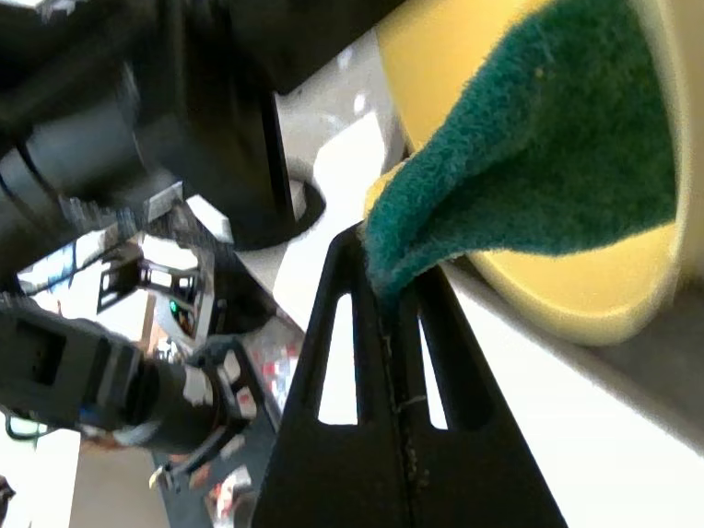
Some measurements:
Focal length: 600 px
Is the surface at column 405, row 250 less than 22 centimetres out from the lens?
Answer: yes
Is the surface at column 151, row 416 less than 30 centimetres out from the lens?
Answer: no
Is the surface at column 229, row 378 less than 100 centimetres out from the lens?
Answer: yes
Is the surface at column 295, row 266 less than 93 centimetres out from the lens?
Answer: yes
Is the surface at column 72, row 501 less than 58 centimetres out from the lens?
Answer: no
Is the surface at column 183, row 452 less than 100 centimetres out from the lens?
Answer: yes
